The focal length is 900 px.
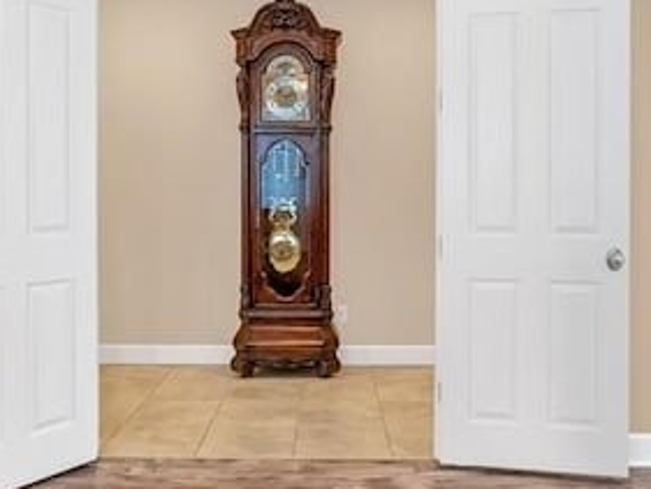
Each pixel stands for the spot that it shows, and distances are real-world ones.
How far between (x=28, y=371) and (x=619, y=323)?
2360mm

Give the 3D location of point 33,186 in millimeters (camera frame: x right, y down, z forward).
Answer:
(-1149, -227, 3443)

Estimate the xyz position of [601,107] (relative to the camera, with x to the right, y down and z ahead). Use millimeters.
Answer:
(1099, -554, 3734)

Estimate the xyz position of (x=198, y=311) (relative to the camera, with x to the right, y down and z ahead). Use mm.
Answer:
(-891, 464, 6220)

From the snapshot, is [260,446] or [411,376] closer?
[260,446]

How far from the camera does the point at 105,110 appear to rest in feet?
20.1

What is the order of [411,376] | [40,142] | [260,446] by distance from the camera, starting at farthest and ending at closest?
[411,376] → [260,446] → [40,142]

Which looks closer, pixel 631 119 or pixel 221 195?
pixel 631 119

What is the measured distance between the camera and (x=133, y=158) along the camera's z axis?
6.15 metres

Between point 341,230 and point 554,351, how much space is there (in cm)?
259

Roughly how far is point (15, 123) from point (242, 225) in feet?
8.63

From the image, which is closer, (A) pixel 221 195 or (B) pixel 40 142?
(B) pixel 40 142

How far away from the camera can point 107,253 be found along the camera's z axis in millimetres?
6175

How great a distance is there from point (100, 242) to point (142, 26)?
153cm

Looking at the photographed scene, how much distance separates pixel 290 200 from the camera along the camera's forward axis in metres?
5.76

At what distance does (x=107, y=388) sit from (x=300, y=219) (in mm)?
1592

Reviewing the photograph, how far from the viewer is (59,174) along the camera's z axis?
3.57 meters

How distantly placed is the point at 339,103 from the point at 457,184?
8.10 ft

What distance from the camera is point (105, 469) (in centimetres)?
375

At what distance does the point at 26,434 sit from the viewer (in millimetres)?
3466

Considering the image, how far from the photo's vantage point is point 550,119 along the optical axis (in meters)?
3.76

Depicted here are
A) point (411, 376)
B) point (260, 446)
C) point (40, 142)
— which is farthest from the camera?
point (411, 376)

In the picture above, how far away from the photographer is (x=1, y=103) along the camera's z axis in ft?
10.8
